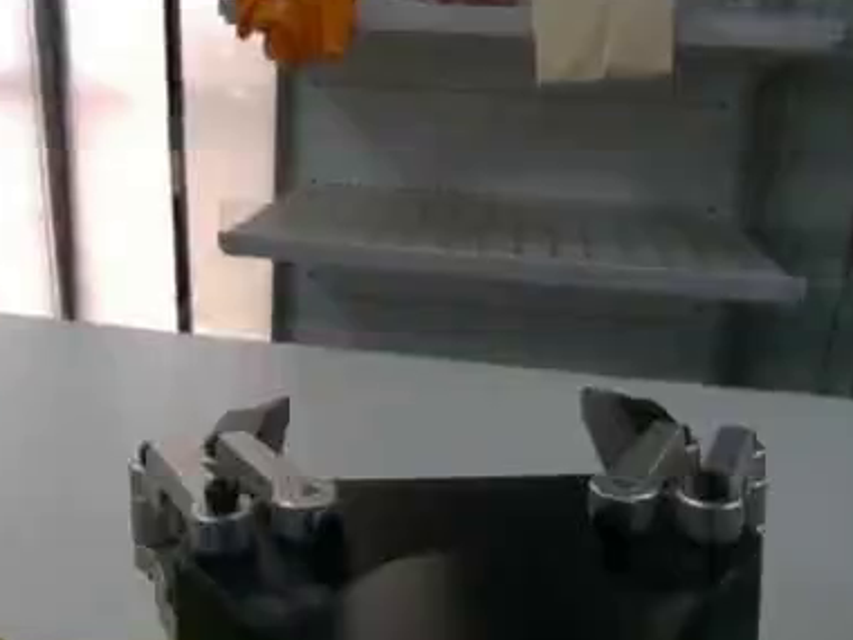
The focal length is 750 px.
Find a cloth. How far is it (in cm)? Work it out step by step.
Position in the image: (602, 7)
Opposite edges: (532, 26), (674, 19)
Span in pixels = sqrt((674 - 532)^2 + (26 - 19)^2) = 142 px
Physical span: about 19.4 cm
Depth = focal length * physical span / span in pixels = 750 * 19.4 / 142 = 102.5 cm
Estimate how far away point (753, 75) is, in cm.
136.5
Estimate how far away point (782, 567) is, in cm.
38.4
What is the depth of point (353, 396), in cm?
55.3
